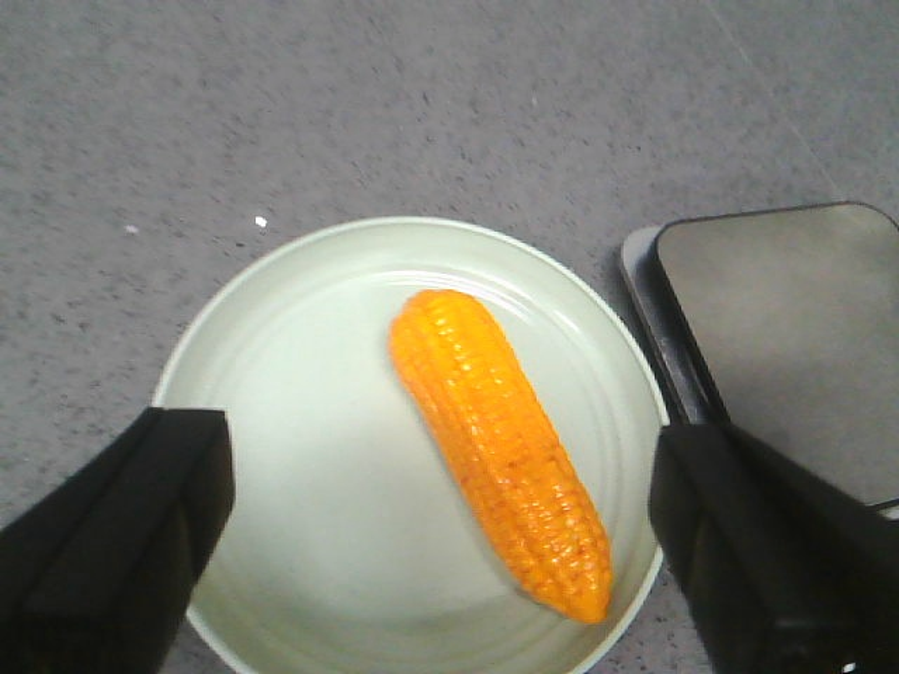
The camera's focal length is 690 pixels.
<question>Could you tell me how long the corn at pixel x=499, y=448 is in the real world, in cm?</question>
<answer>13 centimeters end to end.</answer>
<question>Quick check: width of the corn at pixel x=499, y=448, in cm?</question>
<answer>Probably around 4 centimeters.</answer>
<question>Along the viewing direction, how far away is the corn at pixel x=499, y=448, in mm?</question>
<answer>About 248 millimeters from the camera.</answer>
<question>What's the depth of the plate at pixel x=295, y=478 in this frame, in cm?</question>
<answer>It's roughly 27 centimeters from the lens.</answer>
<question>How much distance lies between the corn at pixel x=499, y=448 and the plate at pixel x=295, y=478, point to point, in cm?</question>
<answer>They're about 8 centimeters apart.</answer>
